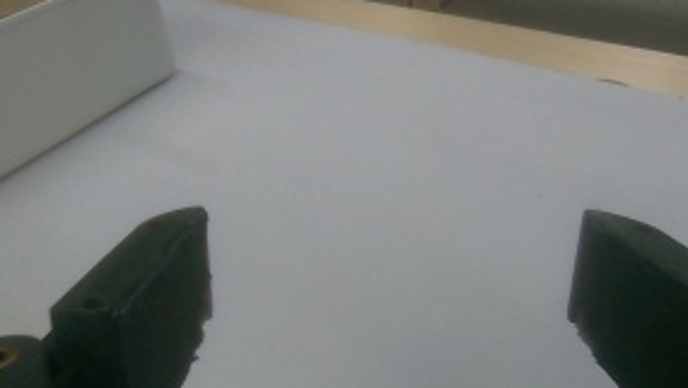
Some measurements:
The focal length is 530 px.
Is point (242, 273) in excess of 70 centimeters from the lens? No
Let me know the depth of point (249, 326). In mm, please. Approximately 251 millimeters
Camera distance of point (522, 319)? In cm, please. Approximately 23.7 centimeters
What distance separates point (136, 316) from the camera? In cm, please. Approximately 6.7 centimeters
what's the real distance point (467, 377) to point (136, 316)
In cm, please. Approximately 18.2 centimeters
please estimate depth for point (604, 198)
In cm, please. Approximately 28.7 centimeters
